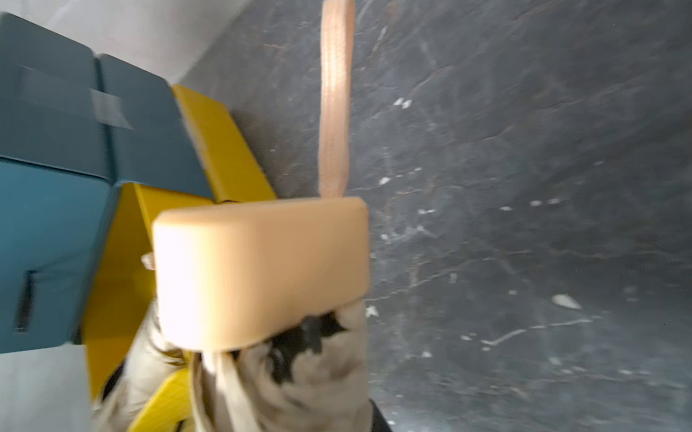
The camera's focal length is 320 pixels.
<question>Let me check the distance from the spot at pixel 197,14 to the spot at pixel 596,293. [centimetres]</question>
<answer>55.1 centimetres.</answer>
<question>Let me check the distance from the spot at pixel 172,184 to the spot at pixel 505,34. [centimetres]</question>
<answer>23.3 centimetres.</answer>
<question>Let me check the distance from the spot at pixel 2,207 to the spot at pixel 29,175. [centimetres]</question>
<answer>2.8 centimetres.</answer>
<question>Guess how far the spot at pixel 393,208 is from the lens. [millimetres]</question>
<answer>235 millimetres.</answer>
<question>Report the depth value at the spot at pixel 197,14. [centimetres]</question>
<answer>46.3 centimetres.</answer>
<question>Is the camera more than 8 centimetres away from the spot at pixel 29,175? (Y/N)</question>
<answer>Y.</answer>
